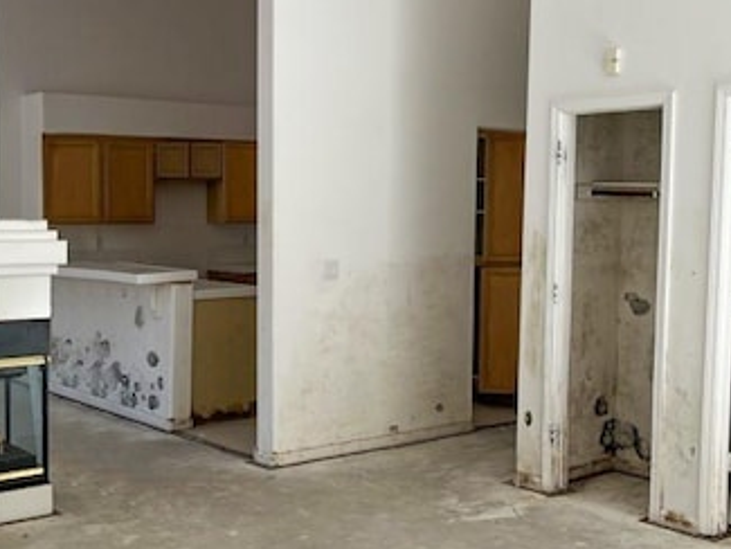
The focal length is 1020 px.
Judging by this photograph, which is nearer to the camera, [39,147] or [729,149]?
[729,149]

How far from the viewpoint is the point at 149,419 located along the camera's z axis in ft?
21.6

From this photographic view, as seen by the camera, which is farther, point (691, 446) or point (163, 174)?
point (163, 174)

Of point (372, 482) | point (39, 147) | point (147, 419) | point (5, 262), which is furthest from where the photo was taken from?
point (39, 147)

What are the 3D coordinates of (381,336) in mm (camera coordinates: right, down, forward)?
(85, 364, 6074)

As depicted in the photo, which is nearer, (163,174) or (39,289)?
(39,289)

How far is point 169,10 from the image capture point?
895 cm

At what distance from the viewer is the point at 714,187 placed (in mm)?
4565

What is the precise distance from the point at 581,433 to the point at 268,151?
7.46 feet

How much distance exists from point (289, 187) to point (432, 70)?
1.25m

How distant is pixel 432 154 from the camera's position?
6239 millimetres

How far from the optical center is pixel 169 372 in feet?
21.1

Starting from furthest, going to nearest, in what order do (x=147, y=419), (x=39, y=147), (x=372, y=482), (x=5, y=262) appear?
(x=39, y=147) → (x=147, y=419) → (x=372, y=482) → (x=5, y=262)

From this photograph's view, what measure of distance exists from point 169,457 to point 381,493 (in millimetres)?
1338

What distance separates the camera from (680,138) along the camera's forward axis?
15.4 feet

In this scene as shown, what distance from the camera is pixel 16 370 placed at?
179 inches

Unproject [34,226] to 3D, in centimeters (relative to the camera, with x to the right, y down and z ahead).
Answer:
(-150, -22, 453)

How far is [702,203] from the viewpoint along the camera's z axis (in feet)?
15.2

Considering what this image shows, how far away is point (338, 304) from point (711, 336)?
6.80 ft

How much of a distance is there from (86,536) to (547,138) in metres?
2.91

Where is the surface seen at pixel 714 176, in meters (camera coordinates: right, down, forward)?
(1.48, -0.42, 4.56)

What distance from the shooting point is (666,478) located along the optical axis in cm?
480

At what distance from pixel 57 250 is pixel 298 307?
153 centimetres
